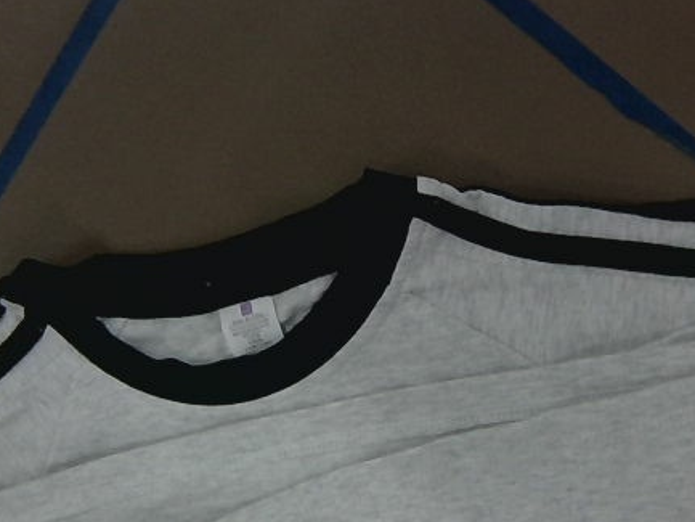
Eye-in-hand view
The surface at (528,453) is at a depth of 12.2 inches.
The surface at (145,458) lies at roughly 13.5 inches from the camera.
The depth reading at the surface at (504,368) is 12.1 inches.
